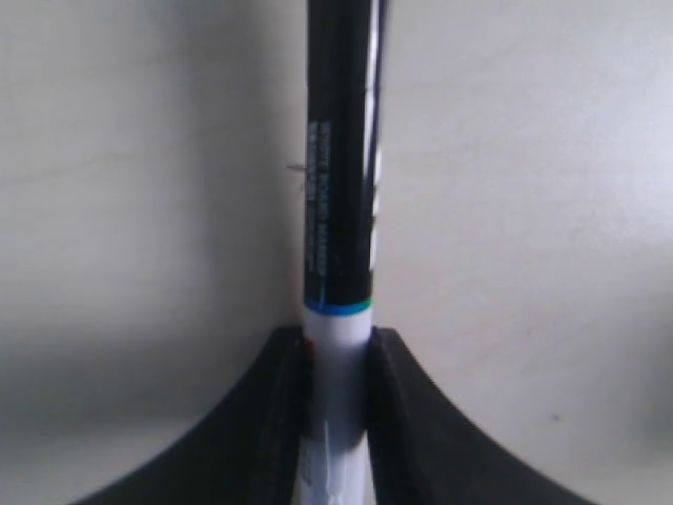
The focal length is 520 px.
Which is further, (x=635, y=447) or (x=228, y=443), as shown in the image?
(x=635, y=447)

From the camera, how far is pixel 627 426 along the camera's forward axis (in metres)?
0.15

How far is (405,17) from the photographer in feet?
0.35

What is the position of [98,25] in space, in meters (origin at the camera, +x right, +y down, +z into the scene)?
(-0.042, -0.036, 0.093)

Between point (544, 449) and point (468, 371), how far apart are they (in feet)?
0.12

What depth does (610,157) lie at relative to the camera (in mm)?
128

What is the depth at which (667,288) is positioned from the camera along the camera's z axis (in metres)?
0.14

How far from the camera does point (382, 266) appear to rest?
120 mm

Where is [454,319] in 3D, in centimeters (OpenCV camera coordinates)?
(3.0, 2.2, 12.9)

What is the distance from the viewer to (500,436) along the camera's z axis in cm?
14.3

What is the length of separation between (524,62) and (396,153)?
0.114 ft

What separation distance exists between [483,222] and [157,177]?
0.07 meters

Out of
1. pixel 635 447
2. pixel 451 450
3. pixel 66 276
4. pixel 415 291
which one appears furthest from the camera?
pixel 635 447

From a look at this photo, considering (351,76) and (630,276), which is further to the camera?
(630,276)

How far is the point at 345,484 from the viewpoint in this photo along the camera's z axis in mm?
108

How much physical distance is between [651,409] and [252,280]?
127 mm

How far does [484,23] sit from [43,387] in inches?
4.70

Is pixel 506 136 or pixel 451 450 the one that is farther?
pixel 506 136

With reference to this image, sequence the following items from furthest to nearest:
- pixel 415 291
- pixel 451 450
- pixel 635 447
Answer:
pixel 635 447 > pixel 415 291 > pixel 451 450

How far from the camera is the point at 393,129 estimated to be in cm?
11.2

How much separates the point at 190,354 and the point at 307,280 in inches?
1.35

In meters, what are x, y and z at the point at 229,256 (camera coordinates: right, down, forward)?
(-0.022, 0.006, 0.110)

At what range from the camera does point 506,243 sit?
127 mm
